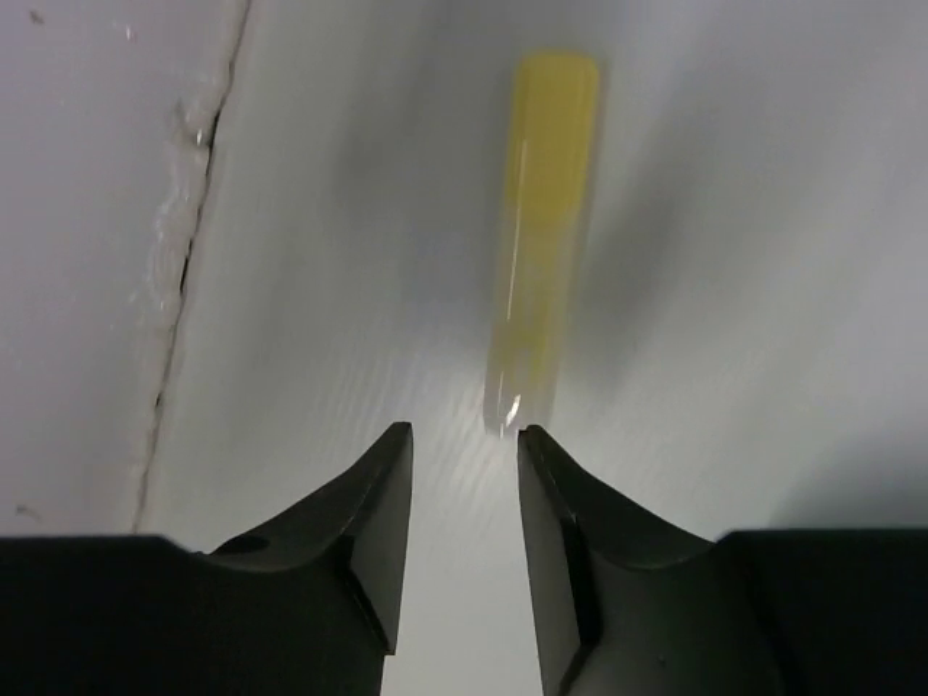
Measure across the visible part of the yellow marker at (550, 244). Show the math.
Real size ≈ 2.4 cm
Edge pixels: (502, 239), (577, 247)
Apparent size = √((577 - 502)² + (247 - 239)²) = 75 px
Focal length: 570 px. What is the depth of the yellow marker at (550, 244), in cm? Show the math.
Depth = focal length × real size / apparent size = 570 × 2.4 / 75 = 18.2 cm
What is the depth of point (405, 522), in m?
0.133
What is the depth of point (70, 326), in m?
0.201
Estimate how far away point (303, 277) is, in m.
0.194
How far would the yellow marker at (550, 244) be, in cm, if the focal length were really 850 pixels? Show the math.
Depth = focal length × real size / apparent size = 850 × 2.4 / 75 = 27.2 cm
